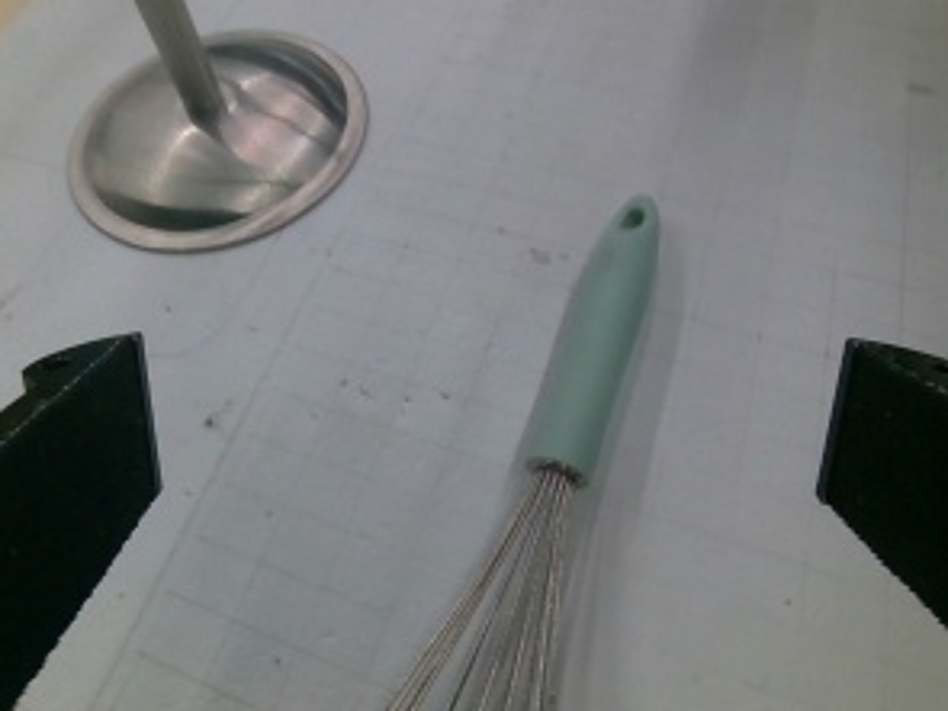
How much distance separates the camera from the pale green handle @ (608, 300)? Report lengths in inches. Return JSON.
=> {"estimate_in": 9.8}
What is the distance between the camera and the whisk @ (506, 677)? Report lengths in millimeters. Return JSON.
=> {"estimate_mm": 213}
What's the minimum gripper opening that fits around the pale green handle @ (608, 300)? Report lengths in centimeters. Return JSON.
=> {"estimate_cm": 2.4}
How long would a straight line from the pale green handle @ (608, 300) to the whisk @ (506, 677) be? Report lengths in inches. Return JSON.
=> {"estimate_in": 5.1}
